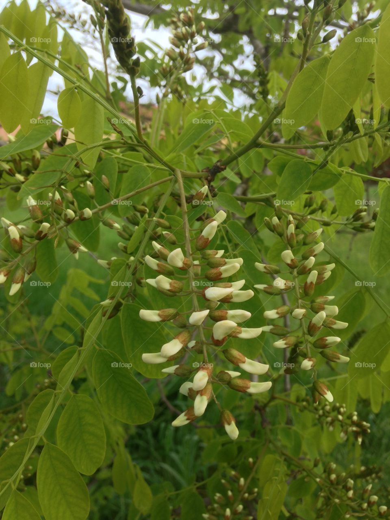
* **depth reading for the brown-tipped bud at (159, 315):** 21 centimeters
* **the cluster of flower buds at (200, 318) major axis length:** 8 centimeters
* **approx. length of the yellow-green leaflet at (347, 74):** 5 centimeters
